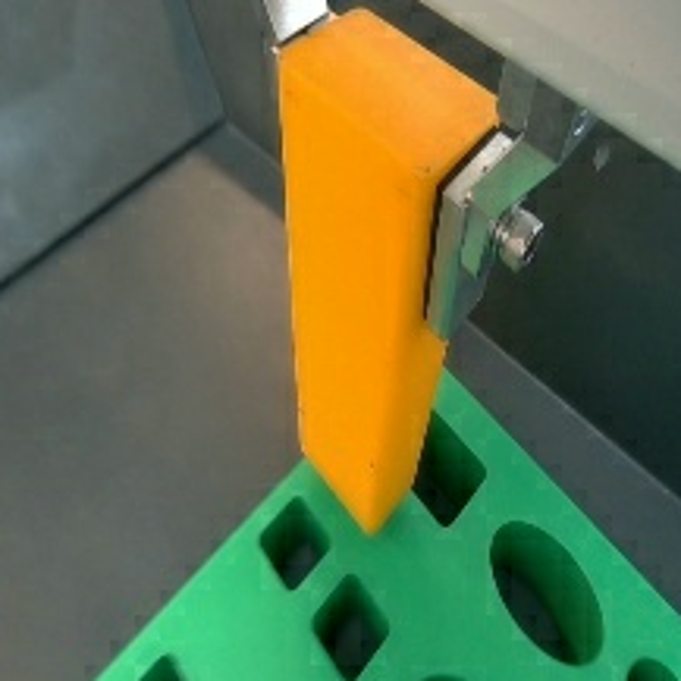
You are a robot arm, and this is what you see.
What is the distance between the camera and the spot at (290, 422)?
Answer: Depth: 0.319 m.
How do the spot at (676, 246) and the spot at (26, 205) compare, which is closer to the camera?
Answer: The spot at (676, 246), by the look of it.
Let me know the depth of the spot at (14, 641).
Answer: Close to 0.261 m.
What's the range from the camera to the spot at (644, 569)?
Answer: Roughly 0.273 m.
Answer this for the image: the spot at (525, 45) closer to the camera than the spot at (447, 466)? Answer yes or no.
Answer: yes
